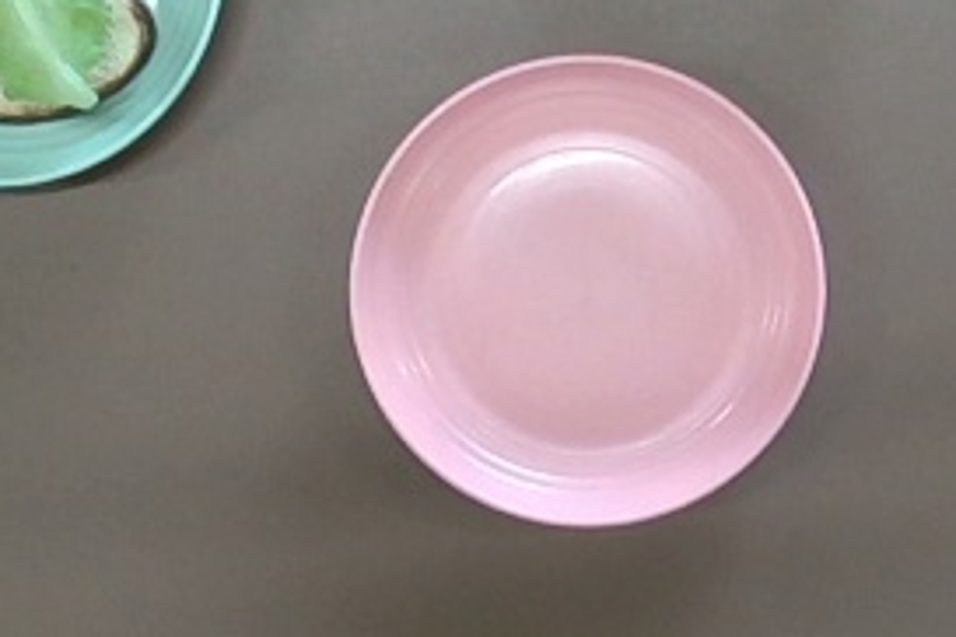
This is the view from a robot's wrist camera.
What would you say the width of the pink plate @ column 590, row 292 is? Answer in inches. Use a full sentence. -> Edge to edge, the pink plate @ column 590, row 292 spans 7.8 in.
